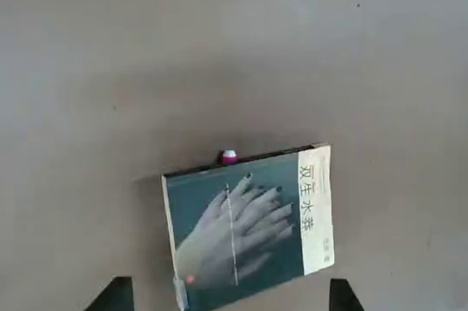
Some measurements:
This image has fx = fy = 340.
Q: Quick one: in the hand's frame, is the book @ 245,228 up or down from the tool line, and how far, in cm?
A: 4 cm down
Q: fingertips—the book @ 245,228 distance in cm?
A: 23 cm
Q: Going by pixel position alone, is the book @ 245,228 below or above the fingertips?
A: above
